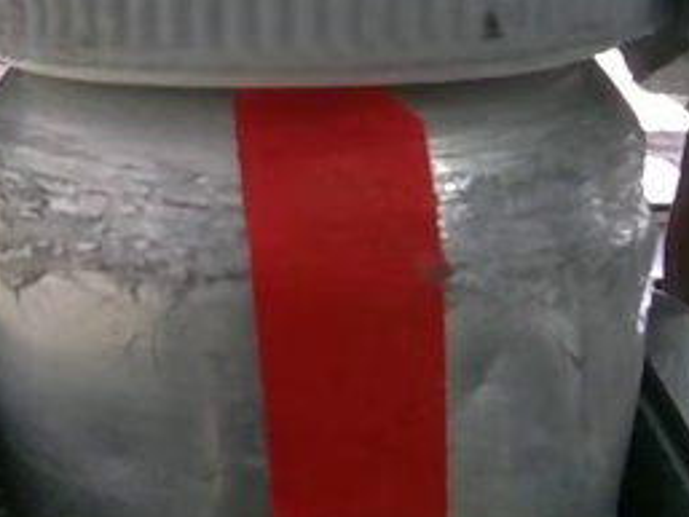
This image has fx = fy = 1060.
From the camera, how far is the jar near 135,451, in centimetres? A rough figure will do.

6 cm

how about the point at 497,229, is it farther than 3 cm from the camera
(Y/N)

Y

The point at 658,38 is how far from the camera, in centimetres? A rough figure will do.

7 cm

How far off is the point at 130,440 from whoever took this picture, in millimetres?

62 mm

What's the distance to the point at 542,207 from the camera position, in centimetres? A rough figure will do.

6 cm

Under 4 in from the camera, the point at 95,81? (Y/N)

Y

